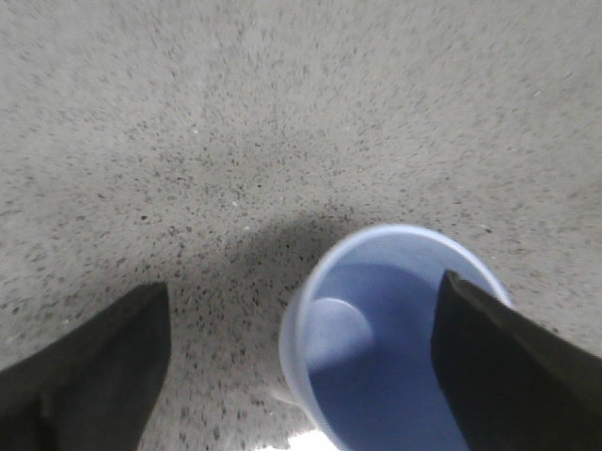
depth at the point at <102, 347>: 3.1 inches
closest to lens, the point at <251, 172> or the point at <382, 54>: The point at <251, 172>
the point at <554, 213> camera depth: 11.9 inches
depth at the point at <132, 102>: 10.5 inches
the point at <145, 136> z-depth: 10.3 inches
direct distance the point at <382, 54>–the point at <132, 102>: 6.5 inches
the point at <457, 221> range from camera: 11.3 inches
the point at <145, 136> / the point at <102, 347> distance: 7.9 inches
